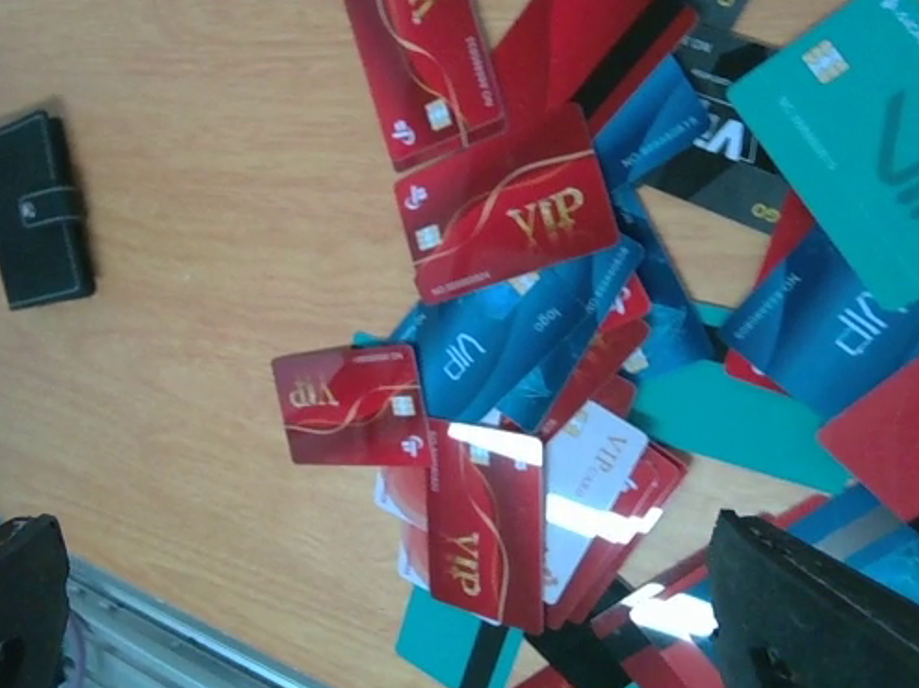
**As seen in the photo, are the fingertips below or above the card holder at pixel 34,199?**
Below.

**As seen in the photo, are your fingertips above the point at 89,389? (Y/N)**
N.

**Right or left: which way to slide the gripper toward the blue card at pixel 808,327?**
right

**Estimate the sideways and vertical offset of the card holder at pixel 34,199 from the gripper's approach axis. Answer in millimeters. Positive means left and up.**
(+198, -57)

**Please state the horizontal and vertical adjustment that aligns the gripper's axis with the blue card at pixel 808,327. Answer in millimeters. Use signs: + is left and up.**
(-136, -39)

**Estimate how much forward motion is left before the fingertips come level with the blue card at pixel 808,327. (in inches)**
5.3

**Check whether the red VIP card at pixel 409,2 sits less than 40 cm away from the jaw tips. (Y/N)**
Y.

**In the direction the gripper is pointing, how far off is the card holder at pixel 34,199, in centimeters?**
31.7

